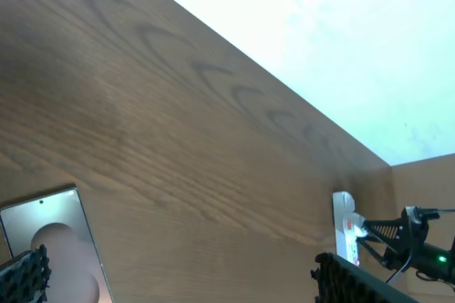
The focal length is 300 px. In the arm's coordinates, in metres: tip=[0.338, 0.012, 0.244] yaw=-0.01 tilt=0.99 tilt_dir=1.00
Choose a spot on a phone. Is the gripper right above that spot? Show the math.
Phone: pixel (43, 220)
Going straight down, the gripper lands at: (19, 264)
Error right in the image ≈ 0.015 m
Error up in the image ≈ 0.043 m
Image right, in the arm's axes = (cos(yaw), sin(yaw)) = (cos(-0.01), sin(-0.01)) = (1.000, -0.010)
Image up, in the arm's axes = (-sin(yaw), cos(yaw)) = (0.010, 1.000)
Move = error right × image right + error up × image up = 0.015 × (1.000, -0.010) + 0.043 × (0.010, 1.000) = (0.015, 0.043) m
Target = tip + move = (0.338, 0.012) + (0.015, 0.043) = (0.353, 0.055) m
Distance to move = √(0.015² + 0.043²) = 0.046 m
Lined up (within 0.02 m)? 0.046 ≥ 0.02, so no
